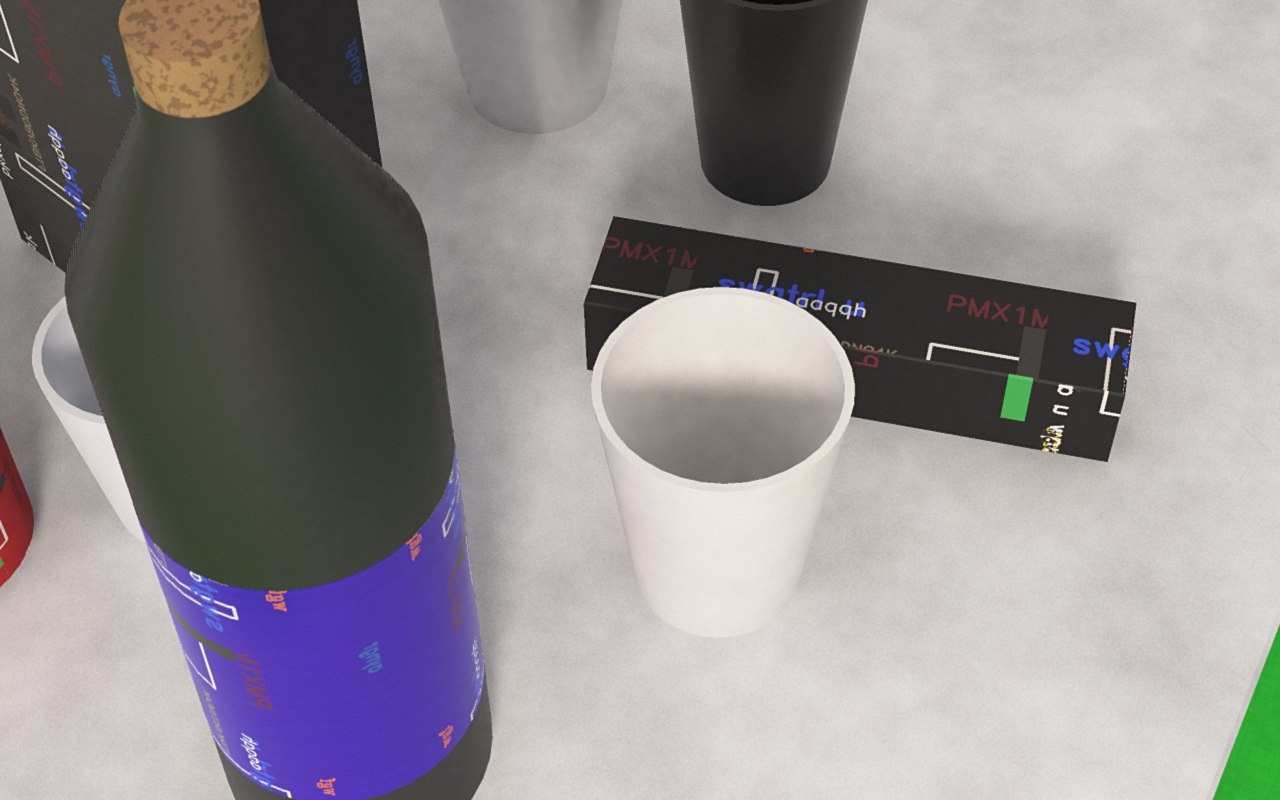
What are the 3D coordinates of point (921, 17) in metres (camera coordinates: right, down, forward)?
(0.122, -0.166, 0.912)

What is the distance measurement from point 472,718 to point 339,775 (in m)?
0.049

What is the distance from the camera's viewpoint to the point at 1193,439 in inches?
30.18

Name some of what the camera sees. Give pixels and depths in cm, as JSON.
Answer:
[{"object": "bottle", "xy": [283, 422], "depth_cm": 49.2}]

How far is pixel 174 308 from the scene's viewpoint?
1.562 ft

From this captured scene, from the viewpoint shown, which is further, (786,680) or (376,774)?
(786,680)

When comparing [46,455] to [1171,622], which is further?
[46,455]

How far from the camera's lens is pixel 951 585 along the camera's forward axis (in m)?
0.728

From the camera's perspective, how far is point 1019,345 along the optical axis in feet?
2.442

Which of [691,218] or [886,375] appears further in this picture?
[691,218]

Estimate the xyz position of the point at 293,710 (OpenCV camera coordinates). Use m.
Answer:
(-0.097, 0.087, 0.592)

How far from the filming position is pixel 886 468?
76.0cm

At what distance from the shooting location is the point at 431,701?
616mm

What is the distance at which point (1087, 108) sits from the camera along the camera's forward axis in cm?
87.5

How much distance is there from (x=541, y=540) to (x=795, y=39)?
0.203 meters

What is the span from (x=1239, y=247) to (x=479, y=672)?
0.364 m

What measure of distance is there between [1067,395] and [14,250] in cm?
41.2

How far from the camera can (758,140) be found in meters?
0.809
